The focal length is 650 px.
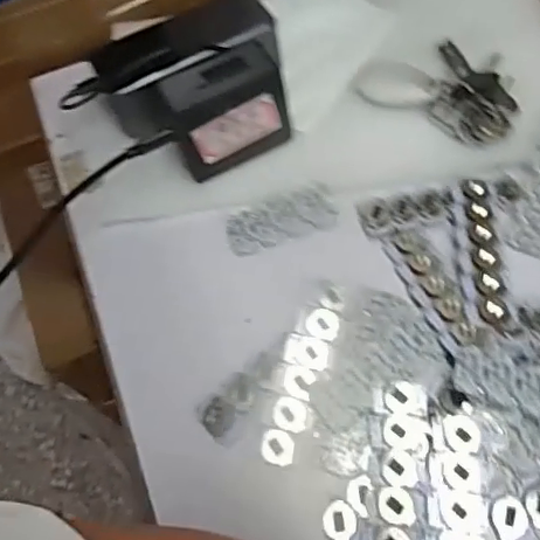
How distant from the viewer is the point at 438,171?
435mm

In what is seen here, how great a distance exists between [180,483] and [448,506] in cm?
14.2

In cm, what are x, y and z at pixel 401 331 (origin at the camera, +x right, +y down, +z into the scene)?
(7.9, 3.5, 38.7)

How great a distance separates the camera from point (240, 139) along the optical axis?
0.435m

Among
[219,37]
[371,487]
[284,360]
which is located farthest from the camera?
[219,37]

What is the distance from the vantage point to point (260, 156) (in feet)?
1.504

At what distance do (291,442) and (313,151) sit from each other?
0.647ft

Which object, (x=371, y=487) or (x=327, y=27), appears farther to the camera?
(x=327, y=27)

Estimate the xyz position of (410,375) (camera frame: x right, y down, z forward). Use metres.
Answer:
(0.081, 0.058, 0.372)

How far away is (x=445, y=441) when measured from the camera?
0.350m

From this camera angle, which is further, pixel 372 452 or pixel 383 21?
pixel 383 21

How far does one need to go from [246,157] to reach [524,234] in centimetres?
19.4

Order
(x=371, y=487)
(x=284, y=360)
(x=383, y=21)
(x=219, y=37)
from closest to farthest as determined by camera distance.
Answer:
(x=371, y=487), (x=284, y=360), (x=219, y=37), (x=383, y=21)

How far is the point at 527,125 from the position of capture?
1.425 ft

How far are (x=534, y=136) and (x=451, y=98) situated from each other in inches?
2.47

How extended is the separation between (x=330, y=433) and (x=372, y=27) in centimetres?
31.6

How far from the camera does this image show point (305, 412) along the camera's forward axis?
0.376 metres

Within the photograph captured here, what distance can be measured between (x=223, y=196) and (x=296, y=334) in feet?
0.372

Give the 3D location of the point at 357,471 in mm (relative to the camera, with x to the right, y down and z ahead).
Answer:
(48, 105, 357)

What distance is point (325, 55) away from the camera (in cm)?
49.7

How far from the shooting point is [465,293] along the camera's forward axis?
1.265 ft

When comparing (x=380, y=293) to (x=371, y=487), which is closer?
(x=371, y=487)

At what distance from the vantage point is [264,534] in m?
0.357
